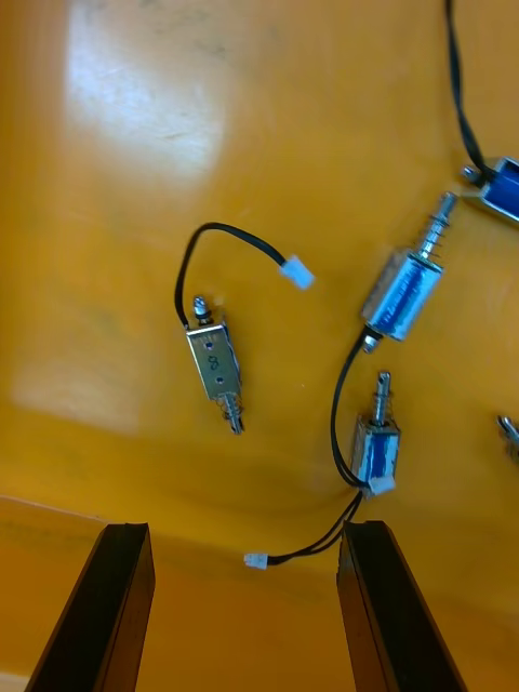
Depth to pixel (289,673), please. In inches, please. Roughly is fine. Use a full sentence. The depth of pixel (289,673) is 7 inches.
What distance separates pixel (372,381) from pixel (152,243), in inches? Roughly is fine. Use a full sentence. The Euclidean distance from pixel (372,381) to pixel (152,243) measures 4 inches.
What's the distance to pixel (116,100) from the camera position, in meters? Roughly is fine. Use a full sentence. Pixel (116,100) has a depth from the camera of 0.14 meters.
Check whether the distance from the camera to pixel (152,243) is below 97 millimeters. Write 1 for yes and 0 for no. 0
